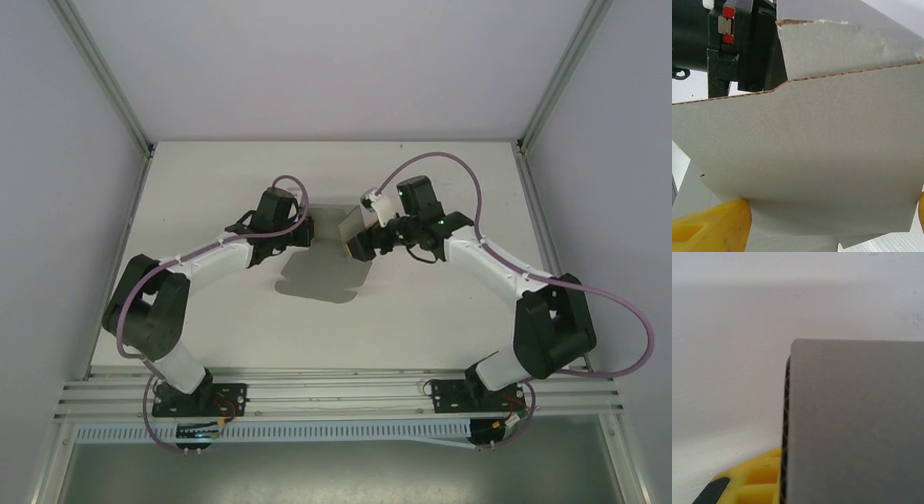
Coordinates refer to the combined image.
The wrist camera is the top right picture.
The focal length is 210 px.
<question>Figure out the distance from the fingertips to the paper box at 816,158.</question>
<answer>Roughly 3.0 centimeters.</answer>
